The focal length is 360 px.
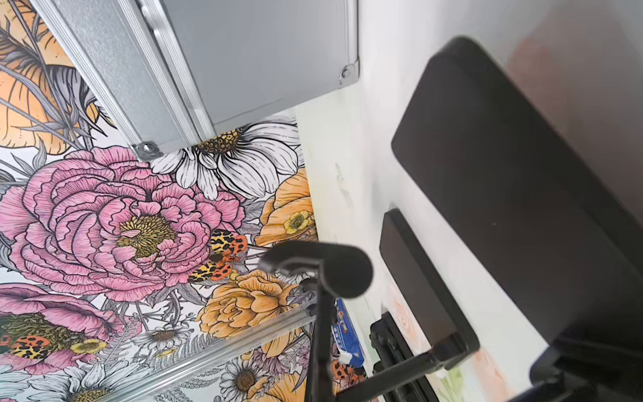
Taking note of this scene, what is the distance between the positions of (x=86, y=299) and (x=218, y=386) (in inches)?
16.74

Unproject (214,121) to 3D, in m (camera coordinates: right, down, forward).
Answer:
(-0.072, -0.048, 0.245)

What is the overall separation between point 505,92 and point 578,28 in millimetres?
33

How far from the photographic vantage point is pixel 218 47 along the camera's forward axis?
0.698ft

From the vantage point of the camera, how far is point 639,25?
0.092 m

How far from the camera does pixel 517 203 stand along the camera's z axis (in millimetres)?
105

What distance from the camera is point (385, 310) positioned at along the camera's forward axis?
45.4 centimetres

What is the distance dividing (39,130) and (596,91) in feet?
1.773

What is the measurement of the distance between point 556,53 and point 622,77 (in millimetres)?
22

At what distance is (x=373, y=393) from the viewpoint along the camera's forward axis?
22.9 centimetres

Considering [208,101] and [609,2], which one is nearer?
[609,2]

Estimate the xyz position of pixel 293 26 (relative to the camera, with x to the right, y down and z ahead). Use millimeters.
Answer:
(-17, -96, 223)

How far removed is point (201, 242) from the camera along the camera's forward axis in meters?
0.672

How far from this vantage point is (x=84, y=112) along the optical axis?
1.468 feet

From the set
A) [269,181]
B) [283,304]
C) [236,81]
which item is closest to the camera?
[236,81]

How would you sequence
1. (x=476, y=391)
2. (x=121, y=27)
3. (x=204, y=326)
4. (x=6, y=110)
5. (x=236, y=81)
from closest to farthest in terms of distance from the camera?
1. (x=121, y=27)
2. (x=236, y=81)
3. (x=476, y=391)
4. (x=6, y=110)
5. (x=204, y=326)

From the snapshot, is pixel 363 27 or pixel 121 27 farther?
pixel 363 27

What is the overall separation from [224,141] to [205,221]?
16.1 cm

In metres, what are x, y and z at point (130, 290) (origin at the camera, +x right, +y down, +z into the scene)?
(-0.372, 0.164, 0.682)

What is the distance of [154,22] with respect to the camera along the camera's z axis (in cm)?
19.1

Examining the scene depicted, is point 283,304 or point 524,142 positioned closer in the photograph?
point 524,142

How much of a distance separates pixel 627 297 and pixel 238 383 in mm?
983

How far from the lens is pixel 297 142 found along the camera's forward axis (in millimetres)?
615
